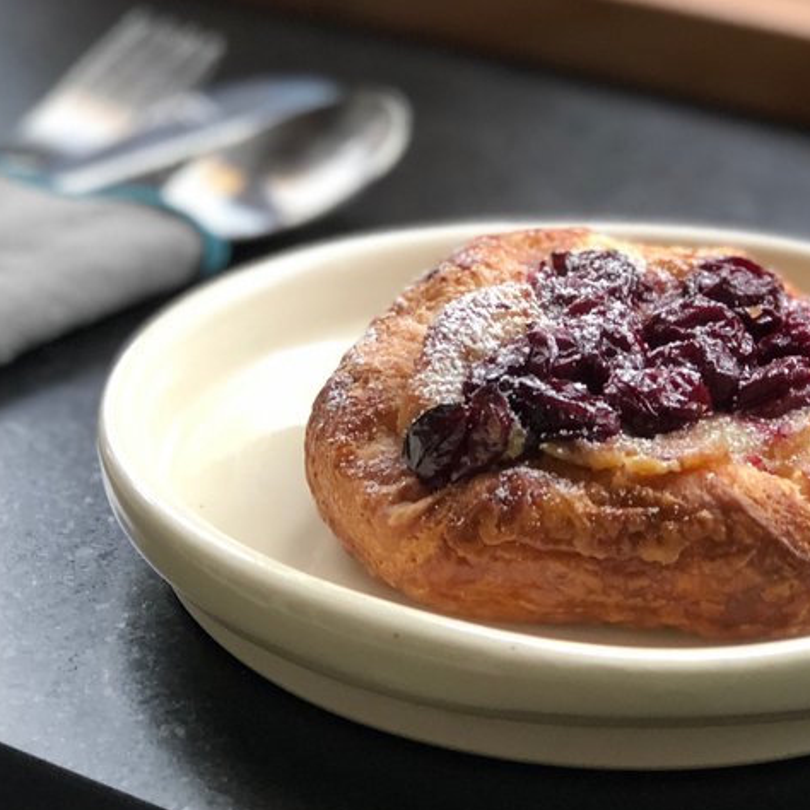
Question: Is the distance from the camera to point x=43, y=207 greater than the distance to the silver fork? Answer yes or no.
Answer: No.

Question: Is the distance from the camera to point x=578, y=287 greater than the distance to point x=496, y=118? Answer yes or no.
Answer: No.

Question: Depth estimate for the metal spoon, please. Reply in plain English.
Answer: Roughly 693 mm from the viewpoint.

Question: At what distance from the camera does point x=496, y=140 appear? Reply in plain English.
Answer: 754 mm.

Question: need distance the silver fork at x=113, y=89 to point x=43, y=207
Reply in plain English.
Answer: Close to 104 mm.

